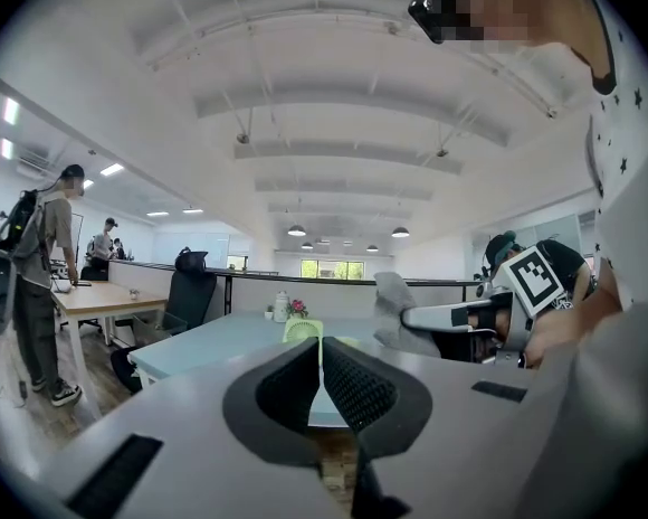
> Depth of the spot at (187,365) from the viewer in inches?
14.3 inches
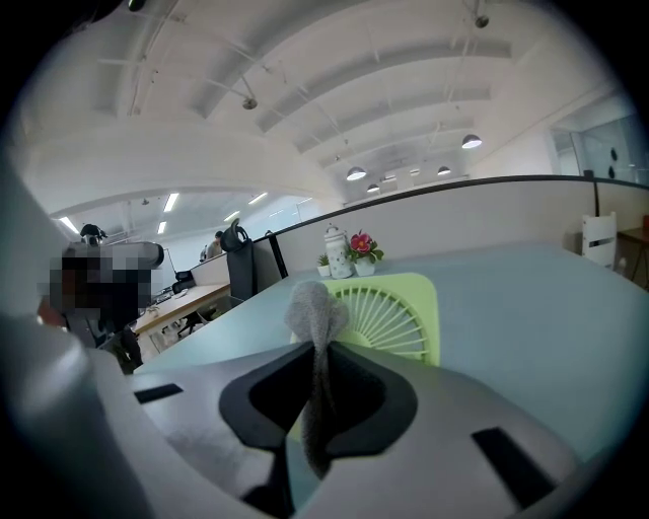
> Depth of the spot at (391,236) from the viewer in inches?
22.8 inches
